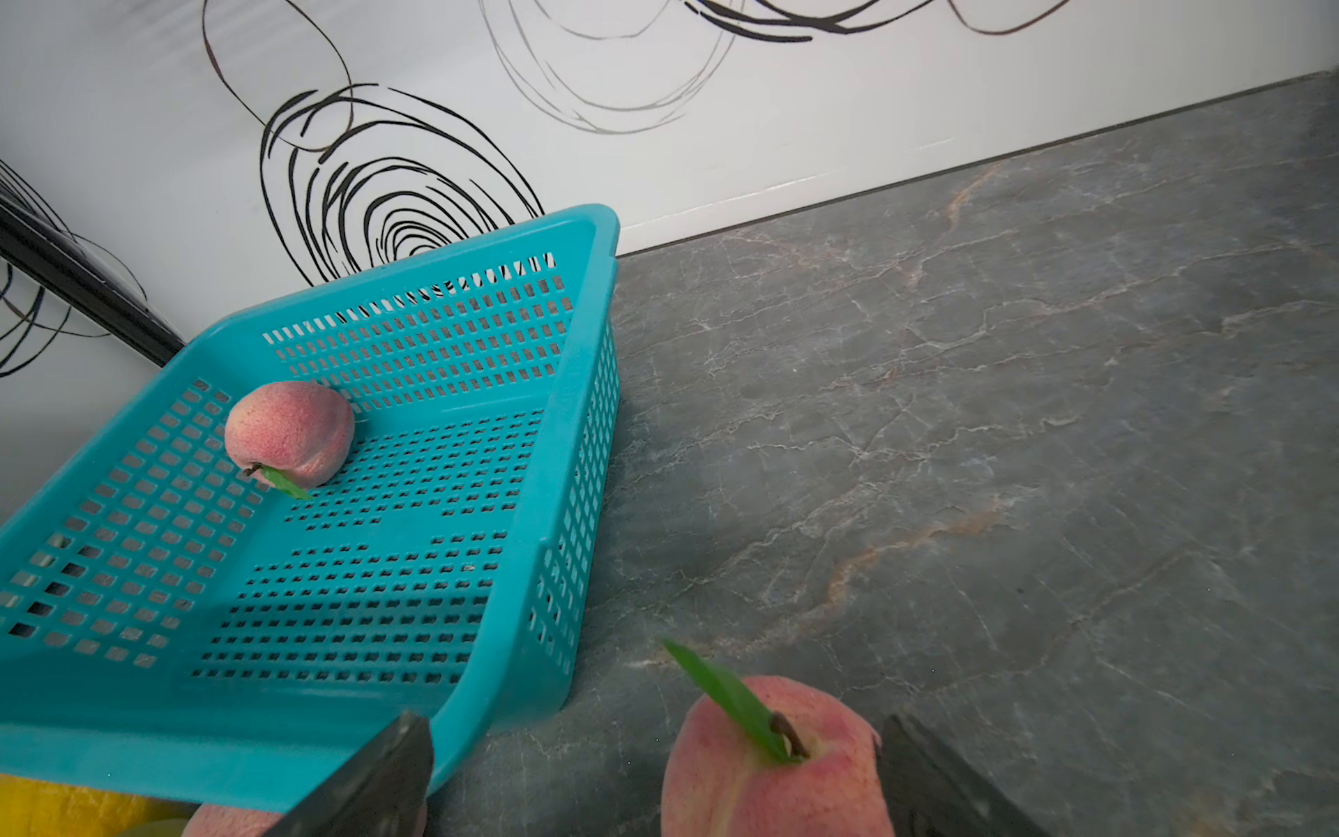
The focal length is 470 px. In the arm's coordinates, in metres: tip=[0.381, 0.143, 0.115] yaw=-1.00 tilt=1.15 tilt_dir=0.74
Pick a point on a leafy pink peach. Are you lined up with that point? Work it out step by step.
Leafy pink peach: at (771, 768)
Where the gripper would land if lowered straight down: (714, 715)
Offset right in the image ≈ 0.013 m
Offset up in the image ≈ -0.012 m
Image right, in the arm's axes = (cos(yaw), sin(yaw)) = (cos(-1.00), sin(-1.00)) = (0.540, -0.841)
Image up, in the arm's axes = (-sin(yaw), cos(yaw)) = (0.841, 0.540)
Move = offset right × image right + offset up × image up = 0.013 × (0.540, -0.841) + (-0.012) × (0.841, 0.540) = (-0.003, -0.017) m
New position = tip + move = (0.381, 0.143) + (-0.003, -0.017) = (0.378, 0.126) m
Length of the move = √((-0.003)² + (-0.017)²) = 0.017 m
Lined up (within 0.02 m)? 0.017 < 0.02, so yes
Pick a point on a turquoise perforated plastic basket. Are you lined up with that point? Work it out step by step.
Turquoise perforated plastic basket: at (217, 754)
Where the gripper would land if lowered straight down: (714, 715)
Offset right in the image ≈ -0.131 m
Offset up in the image ≈ -0.010 m
Image right, in the arm's axes = (cos(yaw), sin(yaw)) = (cos(-1.00), sin(-1.00)) = (0.540, -0.841)
Image up, in the arm's axes = (-sin(yaw), cos(yaw)) = (0.841, 0.540)
Move = offset right × image right + offset up × image up = -0.131 × (0.540, -0.841) + (-0.010) × (0.841, 0.540) = (-0.079, 0.105) m
New position = tip + move = (0.381, 0.143) + (-0.079, 0.105) = (0.302, 0.248) m
Length of the move = √((-0.079)² + 0.105²) = 0.131 m
Lined up (within 0.02 m)? 0.131 ≥ 0.02, so no
